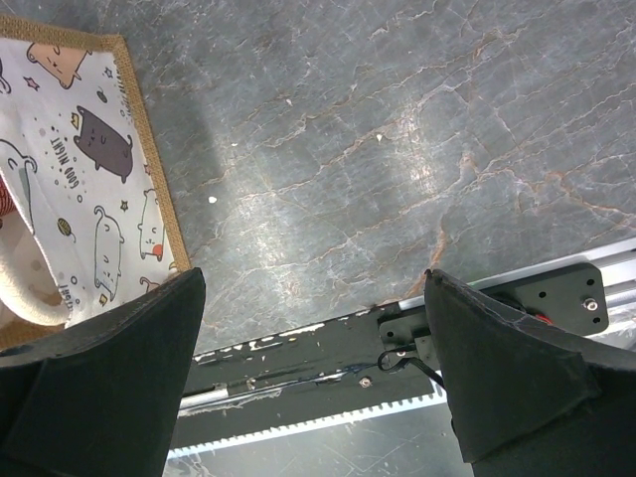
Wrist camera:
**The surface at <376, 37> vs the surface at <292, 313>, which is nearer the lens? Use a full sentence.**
The surface at <376, 37> and the surface at <292, 313> differ in depth, and the closer of them is the surface at <376, 37>.

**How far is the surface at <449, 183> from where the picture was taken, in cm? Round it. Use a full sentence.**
From the lens, the surface at <449, 183> is about 33 cm away.

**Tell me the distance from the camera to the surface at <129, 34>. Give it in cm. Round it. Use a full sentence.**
Along the camera's viewing axis, the surface at <129, 34> is 31 cm out.

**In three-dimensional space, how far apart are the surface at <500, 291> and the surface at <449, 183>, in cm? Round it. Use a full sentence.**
In the real scene, the surface at <500, 291> and the surface at <449, 183> are separated by 11 cm, point to point.

